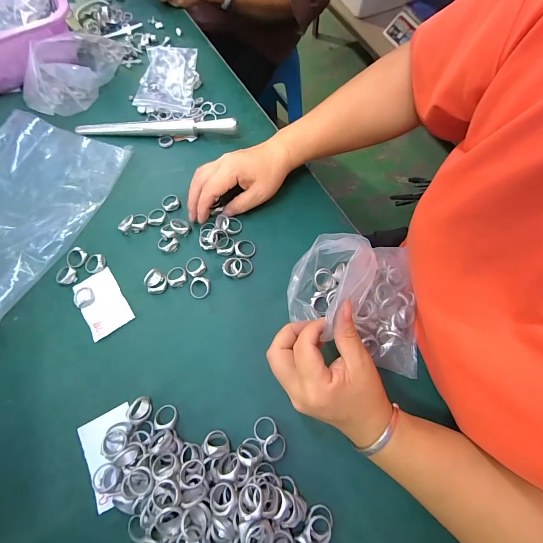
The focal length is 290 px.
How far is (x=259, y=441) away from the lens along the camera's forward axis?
0.932 feet

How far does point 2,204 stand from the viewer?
0.399m

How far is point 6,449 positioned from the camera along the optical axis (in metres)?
0.295

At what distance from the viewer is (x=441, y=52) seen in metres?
0.249

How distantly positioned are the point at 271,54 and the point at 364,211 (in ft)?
2.215

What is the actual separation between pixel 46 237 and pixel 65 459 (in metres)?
0.250

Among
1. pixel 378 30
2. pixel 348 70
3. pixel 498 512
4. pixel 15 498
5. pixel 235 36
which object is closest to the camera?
pixel 498 512

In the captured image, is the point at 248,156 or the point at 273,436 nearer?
the point at 273,436

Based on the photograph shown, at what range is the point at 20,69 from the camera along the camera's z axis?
45.2cm

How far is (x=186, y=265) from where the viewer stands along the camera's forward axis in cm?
35.6

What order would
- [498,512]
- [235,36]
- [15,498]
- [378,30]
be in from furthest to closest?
[378,30] > [235,36] > [15,498] > [498,512]

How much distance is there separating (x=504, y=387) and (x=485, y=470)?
0.236ft

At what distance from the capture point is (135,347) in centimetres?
32.7

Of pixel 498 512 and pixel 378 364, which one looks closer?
pixel 498 512

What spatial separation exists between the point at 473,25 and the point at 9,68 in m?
0.607

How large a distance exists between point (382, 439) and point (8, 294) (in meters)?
0.404

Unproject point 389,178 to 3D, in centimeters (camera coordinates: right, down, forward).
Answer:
(51.0, -40.1, 126.3)

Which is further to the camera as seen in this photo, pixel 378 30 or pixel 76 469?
pixel 378 30

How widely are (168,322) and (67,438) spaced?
147 mm

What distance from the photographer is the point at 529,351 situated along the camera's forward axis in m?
0.197

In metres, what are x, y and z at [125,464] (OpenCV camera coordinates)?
(-0.135, 0.177, 0.269)

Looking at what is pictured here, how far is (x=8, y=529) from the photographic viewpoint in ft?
0.872

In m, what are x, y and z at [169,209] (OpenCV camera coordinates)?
(-0.132, -0.081, 0.382)
